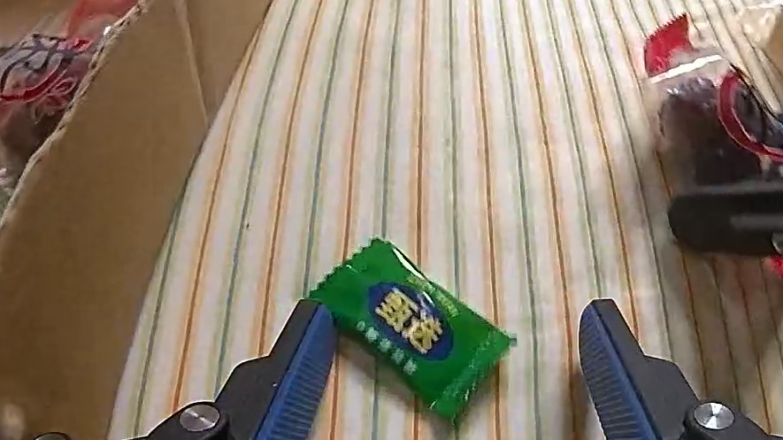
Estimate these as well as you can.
How long is the thin green packet located at column 380, row 299, measured along its longest visible side? Report lengths in centimeters. 4.2 centimetres
How much distance separates the camera from the striped cloth located at column 434, row 88? Report lengths in centimeters. 16.7 centimetres
Please tell me the depth of the thin green packet located at column 380, row 299 as seen from the camera. Report lengths in centimeters. 12.0 centimetres
